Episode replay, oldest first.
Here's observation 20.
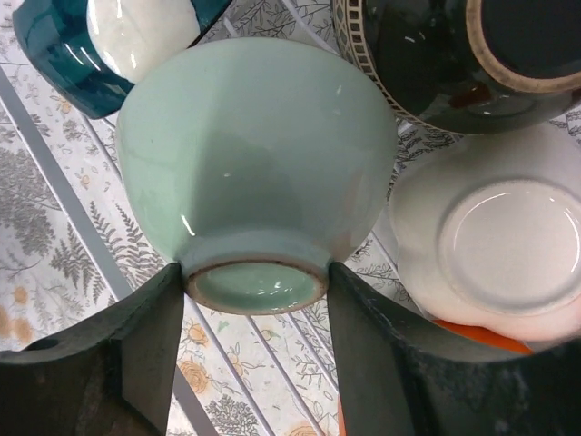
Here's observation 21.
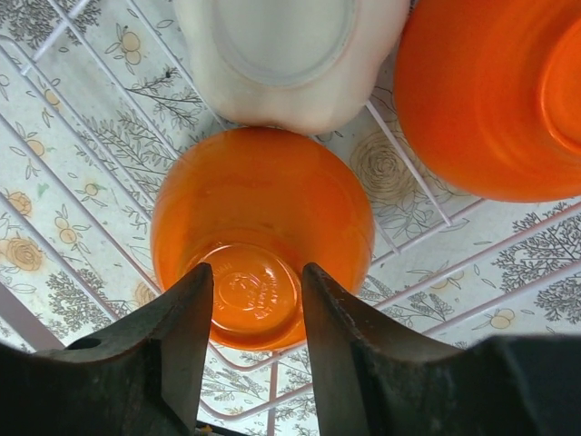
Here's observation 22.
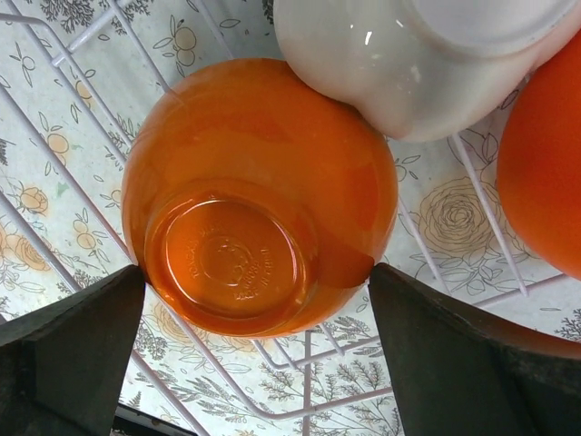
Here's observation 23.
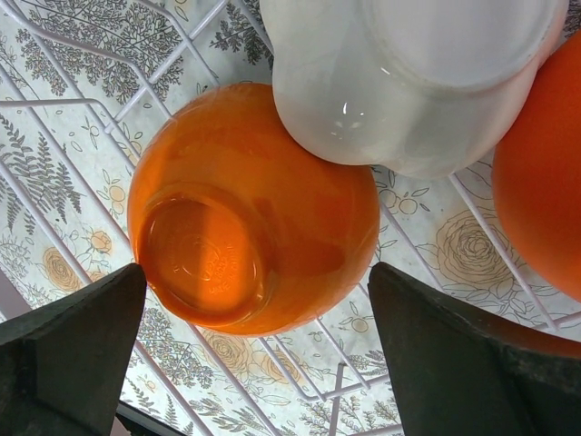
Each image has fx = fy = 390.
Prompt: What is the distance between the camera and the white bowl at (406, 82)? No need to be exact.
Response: Approx. 115 millimeters

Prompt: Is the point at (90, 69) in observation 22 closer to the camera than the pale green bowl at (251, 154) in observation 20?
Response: No

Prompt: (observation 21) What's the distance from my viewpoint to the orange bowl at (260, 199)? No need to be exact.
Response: Approx. 156 millimeters

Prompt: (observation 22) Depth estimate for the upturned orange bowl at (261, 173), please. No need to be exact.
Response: Approx. 113 millimeters

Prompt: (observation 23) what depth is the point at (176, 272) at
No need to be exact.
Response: Approx. 137 millimeters

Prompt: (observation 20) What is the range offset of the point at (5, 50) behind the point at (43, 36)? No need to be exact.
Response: Approx. 187 millimeters

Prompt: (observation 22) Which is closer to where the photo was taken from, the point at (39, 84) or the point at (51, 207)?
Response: The point at (39, 84)

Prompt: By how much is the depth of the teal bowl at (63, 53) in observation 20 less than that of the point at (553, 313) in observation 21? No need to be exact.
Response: 92 millimeters

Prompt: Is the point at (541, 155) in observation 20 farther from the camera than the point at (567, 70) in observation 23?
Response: Yes

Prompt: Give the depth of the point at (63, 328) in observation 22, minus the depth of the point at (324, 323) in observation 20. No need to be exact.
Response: -174 millimeters

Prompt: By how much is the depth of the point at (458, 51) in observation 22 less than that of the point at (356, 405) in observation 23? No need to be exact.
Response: 143 millimeters

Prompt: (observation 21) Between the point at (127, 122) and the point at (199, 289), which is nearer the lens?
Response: The point at (199, 289)

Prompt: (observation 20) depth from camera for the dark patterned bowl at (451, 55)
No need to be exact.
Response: Approx. 117 millimeters

